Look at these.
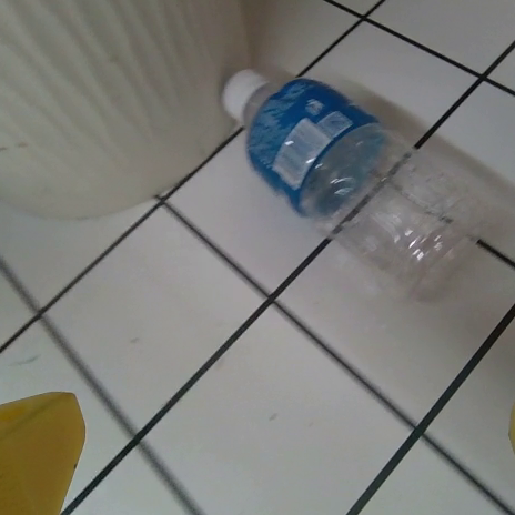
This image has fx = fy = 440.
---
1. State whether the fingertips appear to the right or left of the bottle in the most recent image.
left
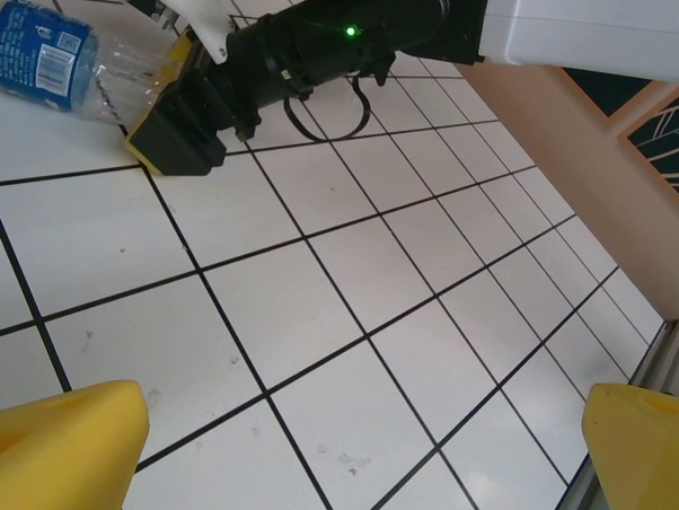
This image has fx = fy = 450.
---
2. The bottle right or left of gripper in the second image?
left
